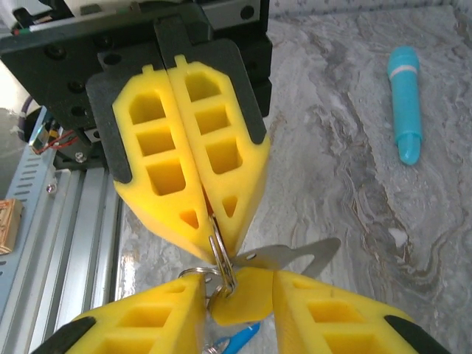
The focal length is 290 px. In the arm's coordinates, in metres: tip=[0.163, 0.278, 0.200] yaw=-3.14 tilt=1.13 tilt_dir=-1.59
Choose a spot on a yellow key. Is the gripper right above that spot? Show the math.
Yellow key: pixel (243, 299)
Going straight down, the gripper lands at: (239, 298)
Gap right in the image ≈ 0.002 m
Gap up in the image ≈ 0.001 m
Image right, in the arm's axes = (cos(yaw), sin(yaw)) = (cos(-3.14), sin(-3.14)) = (-1.000, -0.002)
Image up, in the arm's axes = (-sin(yaw), cos(yaw)) = (0.002, -1.000)
Move = gap right × image right + gap up × image up = 0.002 × (-1.000, -0.002) + 0.001 × (0.002, -1.000) = (-0.002, -0.001) m
New position = tip + move = (0.163, 0.278) + (-0.002, -0.001) = (0.161, 0.277) m
Distance to move = √((-0.002)² + (-0.001)²) = 0.002 m
Lined up (within 0.02 m)? 0.002 < 0.02, so yes
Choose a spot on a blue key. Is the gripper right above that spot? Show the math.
Blue key: pixel (240, 338)
Going straight down, the gripper lands at: (239, 298)
Gap right in the image ≈ 0.006 m
Gap up in the image ≈ 0.018 m, ignoring height (the point only appears below the landing spot because of the viewpoint)
Image right, in the arm's axes = (cos(yaw), sin(yaw)) = (cos(-3.14), sin(-3.14)) = (-1.000, -0.002)
Image up, in the arm's axes = (-sin(yaw), cos(yaw)) = (0.002, -1.000)
Move = gap right × image right + gap up × image up = 0.006 × (-1.000, -0.002) + 0.018 × (0.002, -1.000) = (-0.006, -0.018) m
New position = tip + move = (0.163, 0.278) + (-0.006, -0.018) = (0.157, 0.260) m
Distance to move = √((-0.006)² + (-0.018)²) = 0.019 m
Lined up (within 0.02 m)? 0.019 < 0.02, so yes
